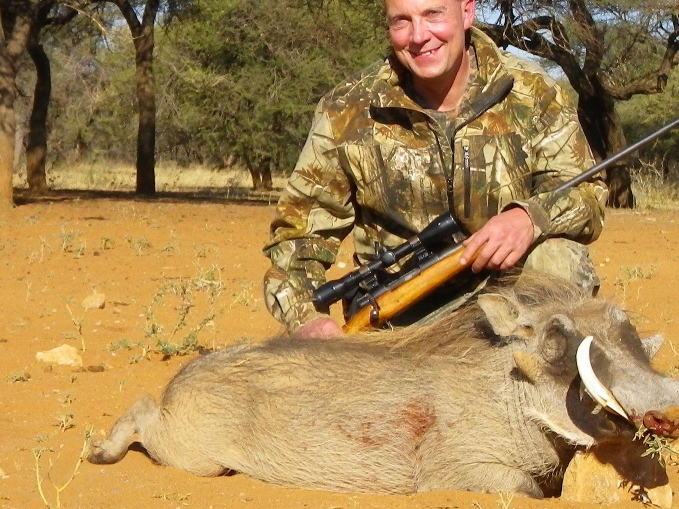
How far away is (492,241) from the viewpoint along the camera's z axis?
4.30m

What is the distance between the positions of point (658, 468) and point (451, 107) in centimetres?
143

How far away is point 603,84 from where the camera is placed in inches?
786

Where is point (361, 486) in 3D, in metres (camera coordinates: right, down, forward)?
(0.07, 0.71, 4.28)

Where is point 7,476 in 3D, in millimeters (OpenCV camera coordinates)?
(-998, 668, 4341)

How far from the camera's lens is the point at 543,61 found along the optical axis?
21.2m

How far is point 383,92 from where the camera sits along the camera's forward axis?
4.77 m

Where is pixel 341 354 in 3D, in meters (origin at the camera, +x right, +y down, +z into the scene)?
(0.01, 0.31, 4.39)

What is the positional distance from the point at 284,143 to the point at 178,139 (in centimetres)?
1029

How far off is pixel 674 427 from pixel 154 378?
109 inches

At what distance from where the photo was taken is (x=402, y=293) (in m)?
4.53

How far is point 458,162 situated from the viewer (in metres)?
4.66

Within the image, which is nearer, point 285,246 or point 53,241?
point 285,246

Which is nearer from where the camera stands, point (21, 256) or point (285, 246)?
point (285, 246)

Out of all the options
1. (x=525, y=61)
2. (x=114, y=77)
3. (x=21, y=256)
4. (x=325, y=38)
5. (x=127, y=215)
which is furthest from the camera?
(x=114, y=77)

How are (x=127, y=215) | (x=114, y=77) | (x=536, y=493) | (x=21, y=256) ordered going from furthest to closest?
(x=114, y=77)
(x=127, y=215)
(x=21, y=256)
(x=536, y=493)

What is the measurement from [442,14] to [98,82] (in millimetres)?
25115

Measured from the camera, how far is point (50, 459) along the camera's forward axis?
178 inches

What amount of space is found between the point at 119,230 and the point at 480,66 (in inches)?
340

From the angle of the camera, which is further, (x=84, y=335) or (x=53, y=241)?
(x=53, y=241)

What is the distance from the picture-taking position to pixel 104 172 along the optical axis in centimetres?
2911

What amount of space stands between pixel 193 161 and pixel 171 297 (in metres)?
28.5

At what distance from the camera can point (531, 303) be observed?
4193 mm
